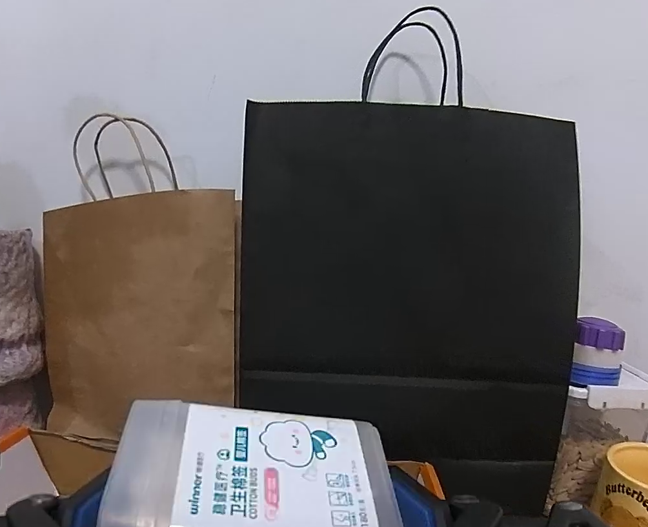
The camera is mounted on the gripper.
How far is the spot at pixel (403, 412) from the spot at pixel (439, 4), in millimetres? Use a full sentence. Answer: The spot at pixel (439, 4) lies at a distance from the spot at pixel (403, 412) of about 396 mm.
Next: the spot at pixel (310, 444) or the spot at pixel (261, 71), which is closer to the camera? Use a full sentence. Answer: Of the spot at pixel (261, 71) and the spot at pixel (310, 444), the one nearer the lens is the spot at pixel (310, 444).
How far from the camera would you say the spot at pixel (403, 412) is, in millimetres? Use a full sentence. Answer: As far as I can tell, the spot at pixel (403, 412) is 339 mm from the camera.
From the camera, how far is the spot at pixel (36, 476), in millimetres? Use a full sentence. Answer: The distance from the camera to the spot at pixel (36, 476) is 317 mm.
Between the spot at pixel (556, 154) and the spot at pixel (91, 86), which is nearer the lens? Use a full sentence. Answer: Of the spot at pixel (91, 86) and the spot at pixel (556, 154), the one in front from the camera's view is the spot at pixel (556, 154).
